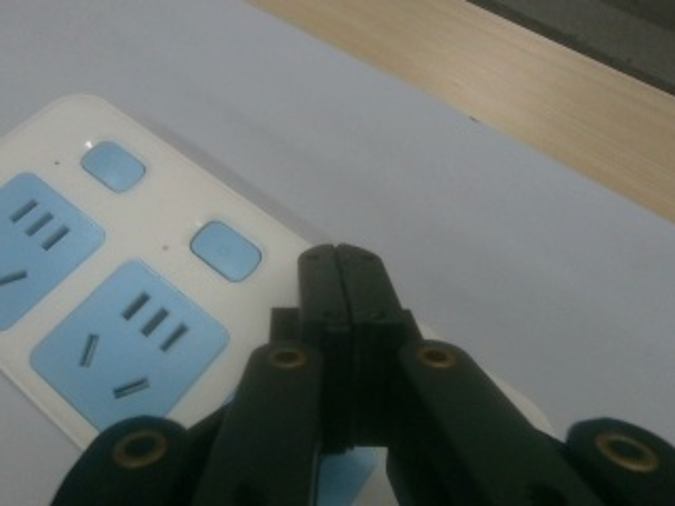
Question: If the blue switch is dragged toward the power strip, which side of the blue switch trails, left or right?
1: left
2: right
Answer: 2

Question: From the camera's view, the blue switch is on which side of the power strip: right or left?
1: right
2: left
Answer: 1

